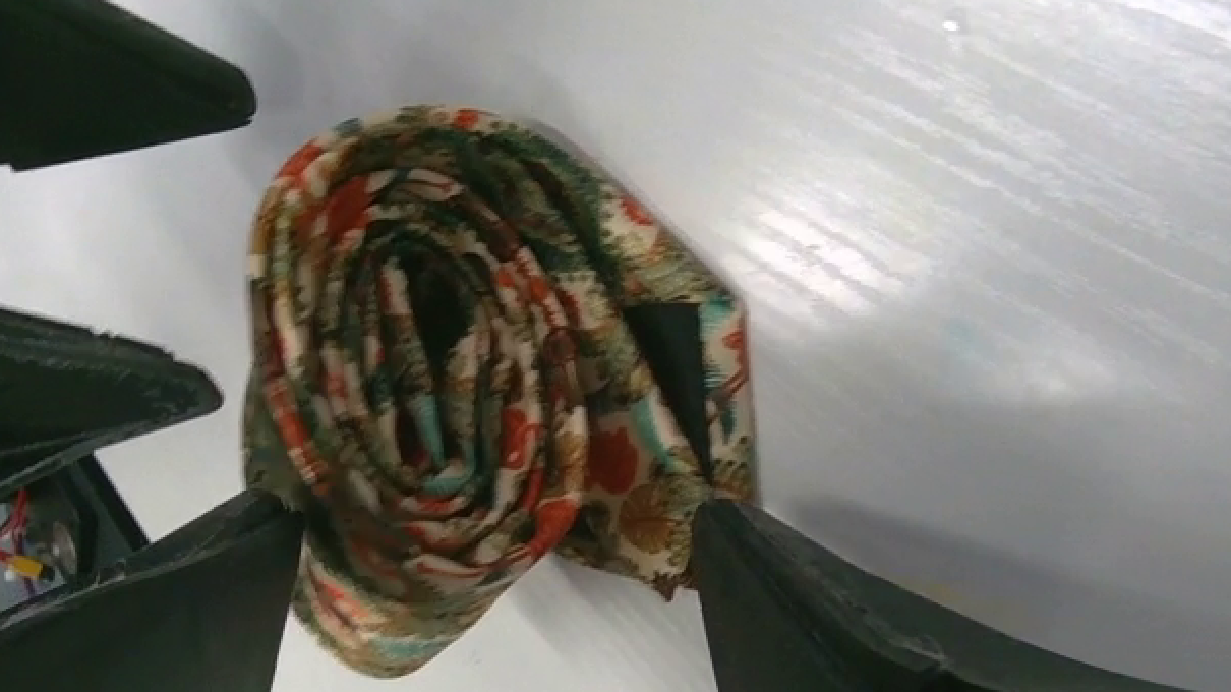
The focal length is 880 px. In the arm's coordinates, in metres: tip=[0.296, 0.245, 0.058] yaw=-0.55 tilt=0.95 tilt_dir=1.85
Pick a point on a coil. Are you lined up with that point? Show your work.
Coil: pixel (466, 367)
Going straight down, the gripper lands at: (548, 487)
Gap right in the image ≈ -0.019 m
Gap up in the image ≈ 0.019 m
Image right, in the arm's axes = (cos(yaw), sin(yaw)) = (cos(-0.55), sin(-0.55)) = (0.853, -0.523)
Image up, in the arm's axes = (-sin(yaw), cos(yaw)) = (0.523, 0.853)
Move = gap right × image right + gap up × image up = -0.019 × (0.853, -0.523) + 0.019 × (0.523, 0.853) = (-0.006, 0.026) m
New position = tip + move = (0.296, 0.245) + (-0.006, 0.026) = (0.290, 0.271) m
Distance to move = √((-0.006)² + 0.026²) = 0.027 m
Lined up (within 0.02 m)? 0.027 ≥ 0.02, so no
